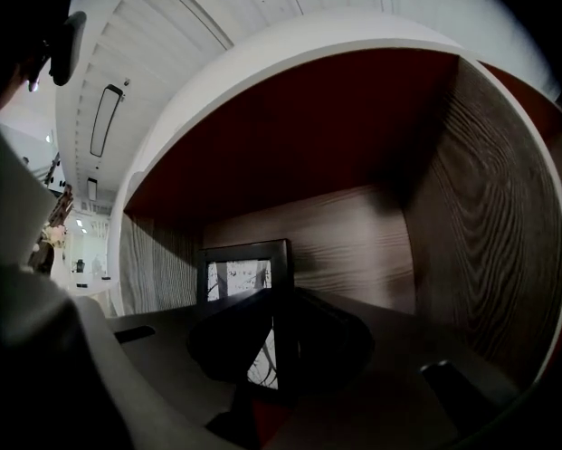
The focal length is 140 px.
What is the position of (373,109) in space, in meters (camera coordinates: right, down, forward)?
(0.046, -0.057, 0.047)

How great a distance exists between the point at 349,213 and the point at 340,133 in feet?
0.31

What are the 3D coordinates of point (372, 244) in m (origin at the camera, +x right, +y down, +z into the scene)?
(0.096, 0.021, 0.128)

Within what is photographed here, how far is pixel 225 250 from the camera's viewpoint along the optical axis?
125mm

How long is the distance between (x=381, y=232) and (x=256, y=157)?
0.14 meters

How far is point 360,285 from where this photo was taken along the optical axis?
0.412ft

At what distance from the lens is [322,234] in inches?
5.91

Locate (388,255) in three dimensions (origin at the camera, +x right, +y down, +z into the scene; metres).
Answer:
(0.111, 0.032, 0.119)

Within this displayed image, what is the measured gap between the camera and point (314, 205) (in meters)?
0.16

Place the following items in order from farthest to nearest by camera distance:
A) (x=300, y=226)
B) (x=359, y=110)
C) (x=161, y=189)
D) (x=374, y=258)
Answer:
(x=300, y=226) → (x=374, y=258) → (x=161, y=189) → (x=359, y=110)

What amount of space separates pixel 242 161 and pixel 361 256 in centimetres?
14.2

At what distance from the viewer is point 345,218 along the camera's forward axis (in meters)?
0.14

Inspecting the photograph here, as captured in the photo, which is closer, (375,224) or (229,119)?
(229,119)

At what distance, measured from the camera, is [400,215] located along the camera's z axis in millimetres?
118

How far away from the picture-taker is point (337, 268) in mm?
138

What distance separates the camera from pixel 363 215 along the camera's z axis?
13.5 centimetres

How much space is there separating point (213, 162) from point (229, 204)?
0.08m

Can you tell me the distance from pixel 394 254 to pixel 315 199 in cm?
10.6

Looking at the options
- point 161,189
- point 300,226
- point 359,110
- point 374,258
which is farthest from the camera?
point 300,226

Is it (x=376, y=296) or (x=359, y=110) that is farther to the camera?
(x=376, y=296)

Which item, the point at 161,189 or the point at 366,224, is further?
the point at 366,224

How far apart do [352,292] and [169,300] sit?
0.25m

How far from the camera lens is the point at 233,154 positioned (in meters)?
0.08
